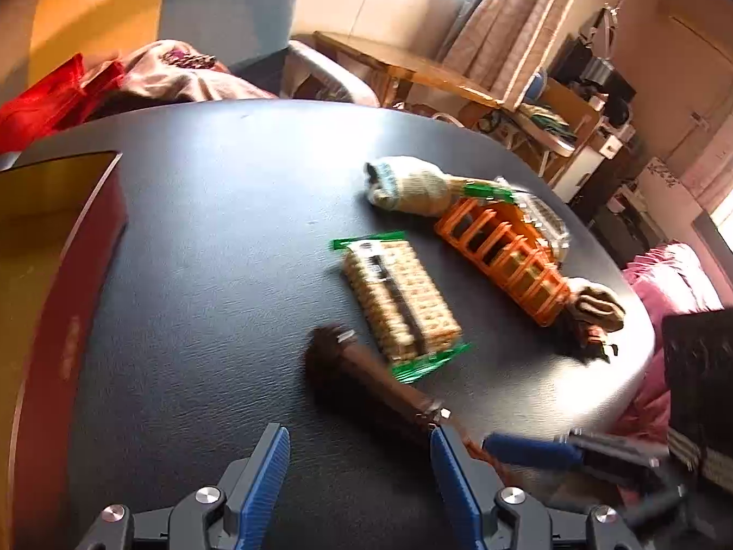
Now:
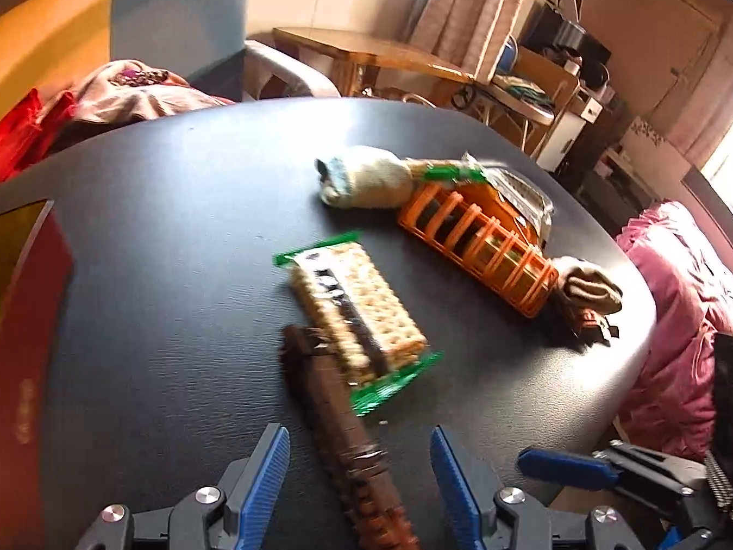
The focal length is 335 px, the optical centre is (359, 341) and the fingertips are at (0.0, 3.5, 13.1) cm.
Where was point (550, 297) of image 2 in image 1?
[563, 311]
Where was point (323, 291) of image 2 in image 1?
[375, 276]
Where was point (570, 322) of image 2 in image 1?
[578, 336]
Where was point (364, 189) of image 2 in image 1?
[410, 196]
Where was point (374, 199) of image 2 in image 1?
[416, 206]
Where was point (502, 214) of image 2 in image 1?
[526, 233]
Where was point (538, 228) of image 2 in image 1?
[556, 250]
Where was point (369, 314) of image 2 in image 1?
[413, 301]
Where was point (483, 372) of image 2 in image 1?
[502, 368]
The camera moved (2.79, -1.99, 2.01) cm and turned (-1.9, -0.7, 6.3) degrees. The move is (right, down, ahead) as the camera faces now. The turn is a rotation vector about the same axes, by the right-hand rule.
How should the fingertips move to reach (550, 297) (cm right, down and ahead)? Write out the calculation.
In image 1: (563, 311)
Lens distortion: too large to triangulate
Depth by eye ≈ 24.6 cm
Right of the camera ≈ 16.0 cm
Down from the camera ≈ -3.7 cm
Offset = (right, down, depth) − fingertips = (16.0, -3.7, 24.6) − (0.0, 3.5, 13.1) = (16.0, -7.2, 11.5) cm
Between the fingers? no
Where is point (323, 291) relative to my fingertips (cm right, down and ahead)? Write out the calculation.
In image 1: (375, 276)
Lens distortion: small
Without the rotation = (375, 276) rotated by (1.9, 0.7, -6.3) degrees = (371, 263)
Shift in x = 371 − 323 = 48 px
Pixels from centre = 371 − 359 = 12 px
Depth = (focal length × move right − pixels from centre × move ahead) ÷ shift = (335 × 2.79 − 12 × 2.01) ÷ 48 = (934.65 − 24.12) ÷ 48 = 910.53 ÷ 48 = 19.0 cm
Right of the camera = (x − centre x) × depth ÷ focal length = (323 − 359) × 19.0 ÷ 335 = -2.0 cm
Down from the camera = (y − centre y) × depth ÷ focal length = (291 − 341) × 19.0 ÷ 335 = -2.8 cm
Offset = (right, down, depth) − fingertips = (-2.0, -2.8, 19.0) − (0.0, 3.5, 13.1) = (-2.0, -6.3, 5.9) cm
Between the fingers? no
